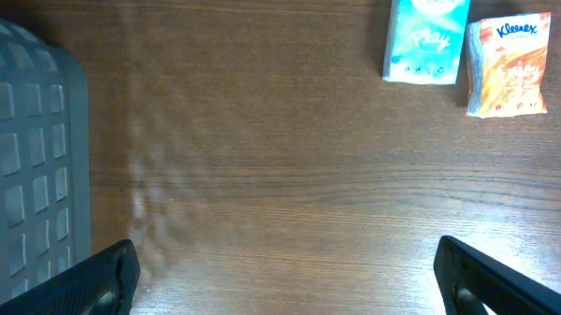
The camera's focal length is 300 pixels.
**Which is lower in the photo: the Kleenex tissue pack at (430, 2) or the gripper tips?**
the gripper tips

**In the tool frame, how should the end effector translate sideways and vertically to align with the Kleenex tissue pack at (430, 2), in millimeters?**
106 millimeters to the right, then 71 millimeters up

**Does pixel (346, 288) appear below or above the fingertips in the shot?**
below

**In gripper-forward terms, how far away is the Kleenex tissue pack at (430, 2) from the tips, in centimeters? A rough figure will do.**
18 centimeters

